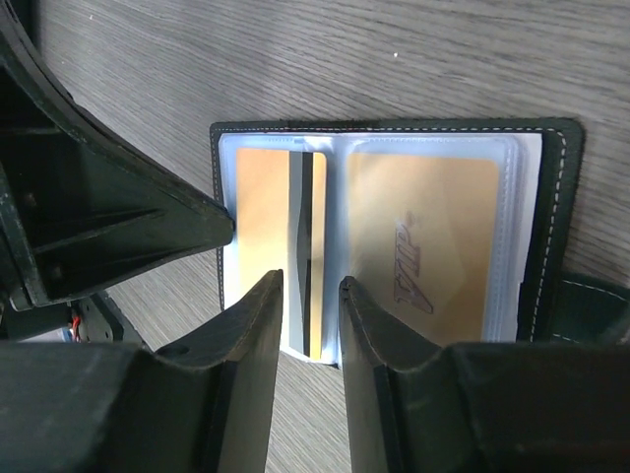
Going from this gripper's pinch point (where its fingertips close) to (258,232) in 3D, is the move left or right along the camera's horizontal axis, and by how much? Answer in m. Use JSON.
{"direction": "left", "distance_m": 0.023}

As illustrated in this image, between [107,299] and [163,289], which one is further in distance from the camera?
[107,299]

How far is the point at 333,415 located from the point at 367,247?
0.090 metres

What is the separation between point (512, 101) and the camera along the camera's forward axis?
0.106 m

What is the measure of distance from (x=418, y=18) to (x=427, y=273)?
7.9 centimetres

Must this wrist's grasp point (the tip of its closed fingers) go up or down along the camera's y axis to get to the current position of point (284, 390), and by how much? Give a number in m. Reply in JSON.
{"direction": "down", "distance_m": 0.062}

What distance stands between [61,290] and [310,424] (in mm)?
128

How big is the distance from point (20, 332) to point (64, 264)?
26.7cm

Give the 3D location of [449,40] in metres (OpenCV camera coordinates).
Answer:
(0.039, -0.058, 0.113)

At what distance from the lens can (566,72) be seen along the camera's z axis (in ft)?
0.317

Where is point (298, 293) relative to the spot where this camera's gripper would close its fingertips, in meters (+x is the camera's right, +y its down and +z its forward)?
(-0.005, 0.006, 0.011)

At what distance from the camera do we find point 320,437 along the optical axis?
0.617 feet

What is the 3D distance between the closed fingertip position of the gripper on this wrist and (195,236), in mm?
56

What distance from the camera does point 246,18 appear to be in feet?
0.541

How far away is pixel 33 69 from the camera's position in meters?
0.111

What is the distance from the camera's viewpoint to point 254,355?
81 mm

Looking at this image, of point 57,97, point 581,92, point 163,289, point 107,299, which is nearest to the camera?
point 581,92

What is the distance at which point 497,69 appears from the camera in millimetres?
106

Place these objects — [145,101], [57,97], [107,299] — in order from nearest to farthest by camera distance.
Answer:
[57,97] < [145,101] < [107,299]

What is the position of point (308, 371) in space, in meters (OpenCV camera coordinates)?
(-0.004, 0.064, 0.184)

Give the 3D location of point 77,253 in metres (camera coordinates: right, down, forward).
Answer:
(-0.090, 0.007, 0.144)

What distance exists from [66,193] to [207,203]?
5.2 cm

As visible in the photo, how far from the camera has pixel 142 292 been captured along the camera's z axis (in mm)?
292

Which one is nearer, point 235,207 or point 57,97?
point 57,97

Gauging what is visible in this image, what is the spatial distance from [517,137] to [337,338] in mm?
100

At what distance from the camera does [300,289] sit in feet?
0.524

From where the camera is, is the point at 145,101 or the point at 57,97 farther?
the point at 145,101
